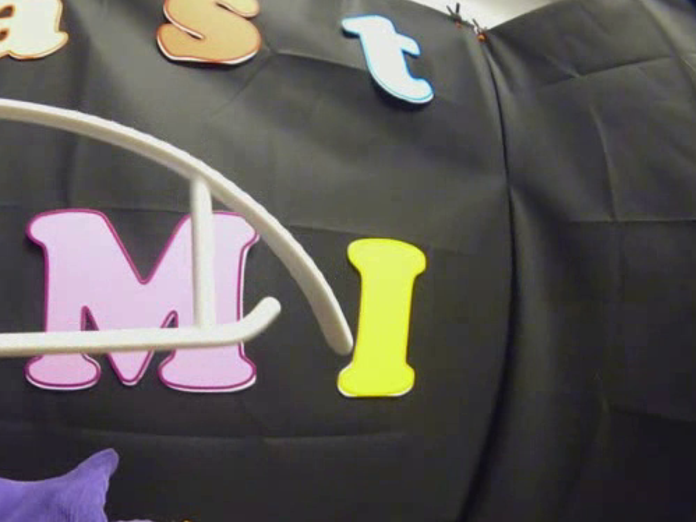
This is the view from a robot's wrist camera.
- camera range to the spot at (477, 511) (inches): 32
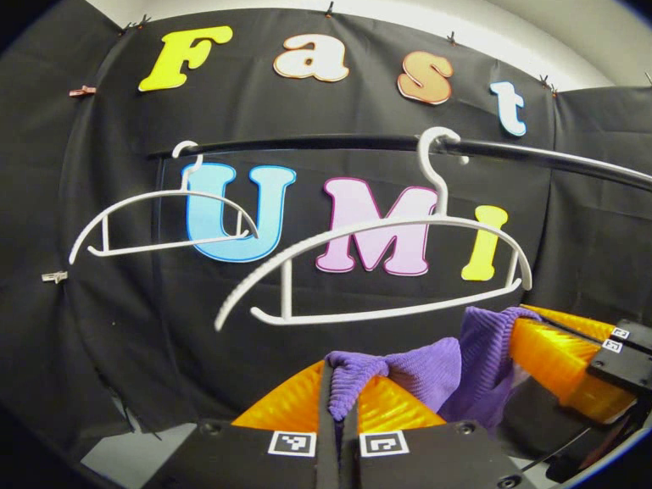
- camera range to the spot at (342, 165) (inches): 29
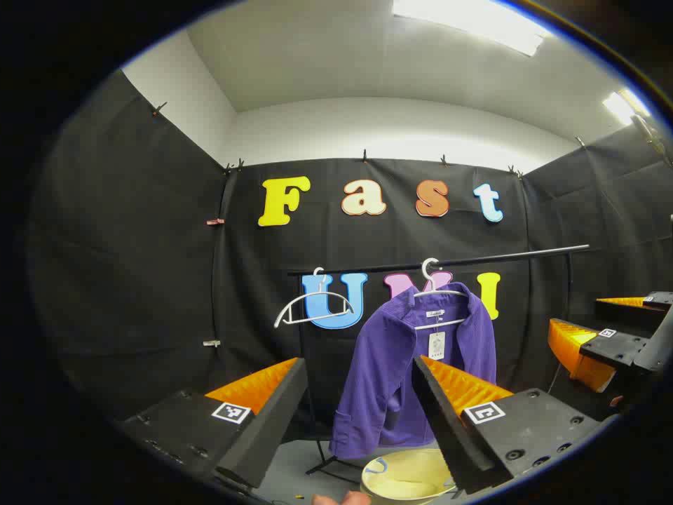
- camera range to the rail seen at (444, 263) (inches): 21
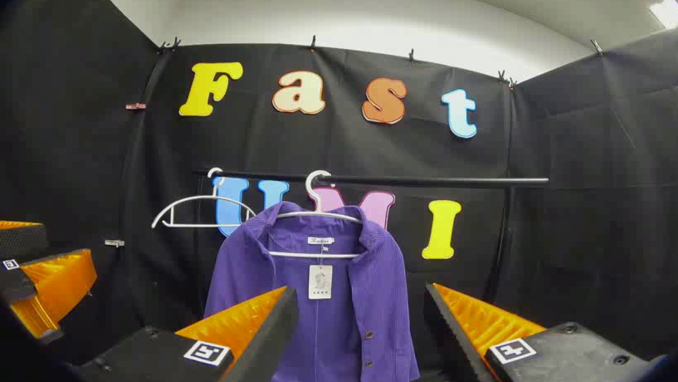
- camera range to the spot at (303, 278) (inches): 21
